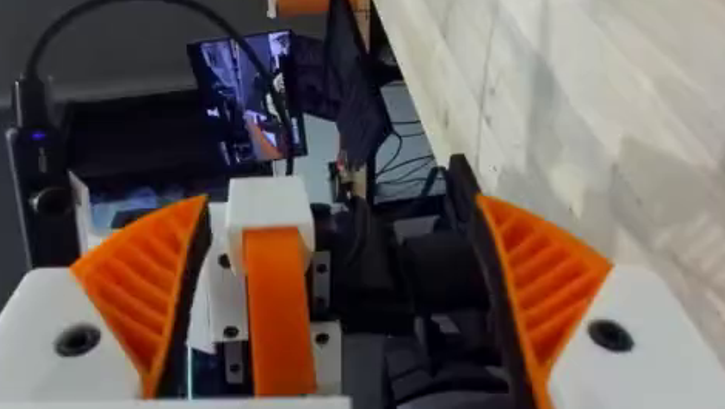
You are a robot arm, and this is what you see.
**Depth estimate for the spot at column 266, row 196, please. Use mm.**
244

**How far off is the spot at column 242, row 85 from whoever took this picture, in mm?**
1932

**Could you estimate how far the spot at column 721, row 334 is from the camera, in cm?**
22

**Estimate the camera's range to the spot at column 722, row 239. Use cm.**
21

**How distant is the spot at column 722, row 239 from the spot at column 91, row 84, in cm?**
372

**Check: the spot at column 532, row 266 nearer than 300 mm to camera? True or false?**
True.

